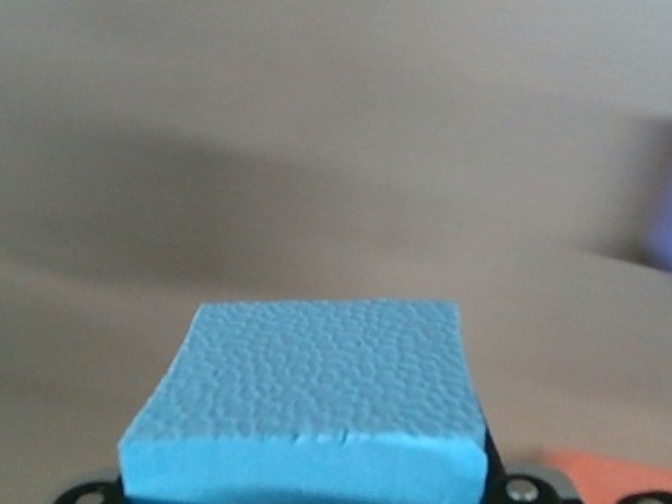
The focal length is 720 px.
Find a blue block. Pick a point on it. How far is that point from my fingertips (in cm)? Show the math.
Where the fingertips would meet: pixel (325, 425), depth ≈ 16.4 cm
Blue block: pixel (303, 456), depth ≈ 12.0 cm
Forward = object depth − fingertip depth = 12.0 − 16.4 = -4.4 cm
Right of the fingertips ≈ -0.1 cm
Down from the fingertips ≈ -1.1 cm
Distance = √(forward² + right² + down²) = √((-4.4)² + (-0.1)² + (-1.1)²) = 4.5 cm
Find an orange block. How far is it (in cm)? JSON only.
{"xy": [602, 477], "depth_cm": 32.6}
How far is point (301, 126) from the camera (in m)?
0.30
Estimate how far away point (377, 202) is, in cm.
31.1
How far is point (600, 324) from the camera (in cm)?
31.9
